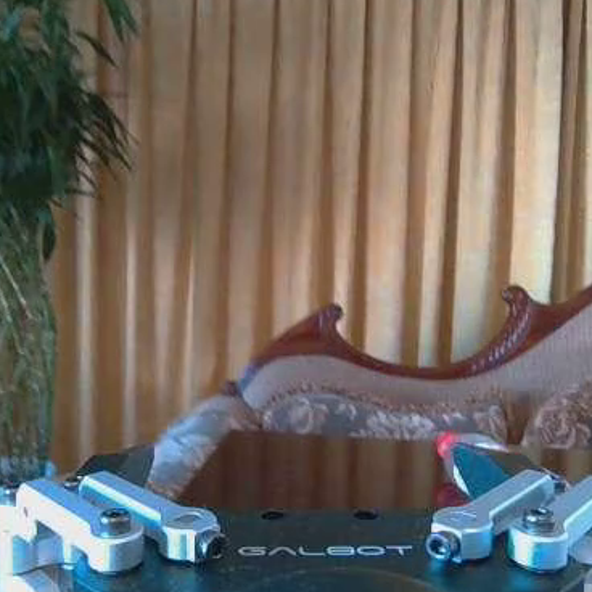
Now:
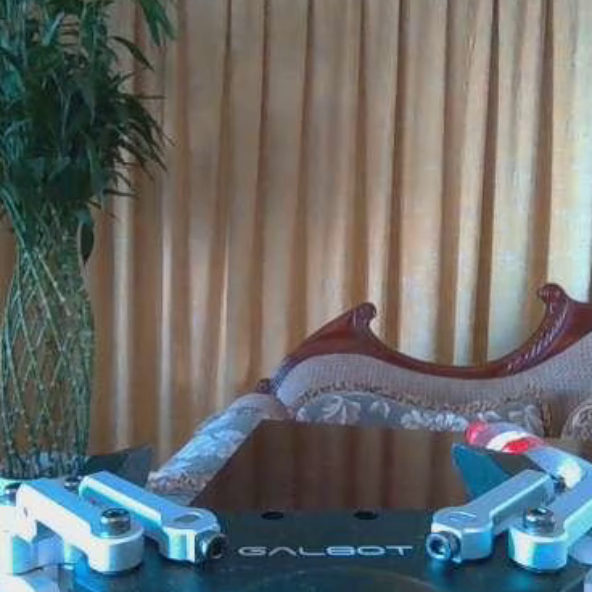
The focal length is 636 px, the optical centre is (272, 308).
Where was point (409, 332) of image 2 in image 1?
[375, 333]
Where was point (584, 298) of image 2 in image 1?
[546, 300]
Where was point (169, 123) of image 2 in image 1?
[134, 121]
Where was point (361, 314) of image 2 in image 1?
[327, 315]
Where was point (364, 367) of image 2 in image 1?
[330, 369]
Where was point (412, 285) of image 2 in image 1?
[378, 286]
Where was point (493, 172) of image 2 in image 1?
[457, 175]
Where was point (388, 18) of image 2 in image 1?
[354, 19]
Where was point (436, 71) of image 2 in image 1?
[402, 73]
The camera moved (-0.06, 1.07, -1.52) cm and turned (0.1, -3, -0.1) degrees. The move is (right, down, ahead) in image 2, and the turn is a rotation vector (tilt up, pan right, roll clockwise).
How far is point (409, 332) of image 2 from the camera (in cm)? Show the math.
Same point in image 1: (375, 333)
Lens distortion: small
Corrected for the turn = (375, 333) rotated by (-0.1, 3, 0.1) degrees = (409, 335)
Shift in y = 335 - 332 = 3 px, too small to triangulate
Estimated depth ~ 251.9 cm
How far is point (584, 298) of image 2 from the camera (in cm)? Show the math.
Same point in image 1: (546, 300)
Lens distortion: small
Corrected for the turn = (546, 300) rotated by (-0.1, 3, 0.1) degrees = (586, 301)
Shift in y = 301 - 298 = 3 px, too small to triangulate
Estimated depth ~ 230.3 cm
